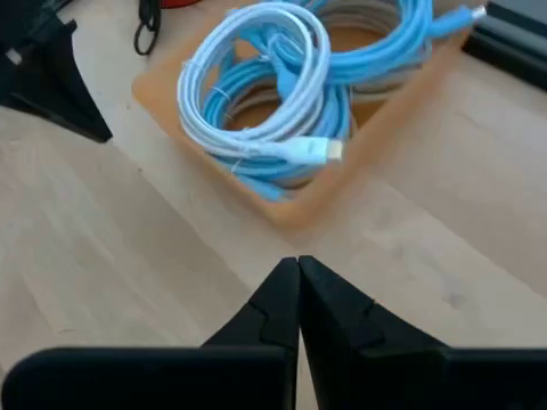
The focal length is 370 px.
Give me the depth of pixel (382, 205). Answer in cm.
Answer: Approx. 30.3 cm
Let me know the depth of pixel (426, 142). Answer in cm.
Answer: Approx. 32.3 cm
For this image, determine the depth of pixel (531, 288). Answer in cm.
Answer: Approx. 26.1 cm
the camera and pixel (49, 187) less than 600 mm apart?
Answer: Yes
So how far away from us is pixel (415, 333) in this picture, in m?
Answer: Approx. 0.063 m
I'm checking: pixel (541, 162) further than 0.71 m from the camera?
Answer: No
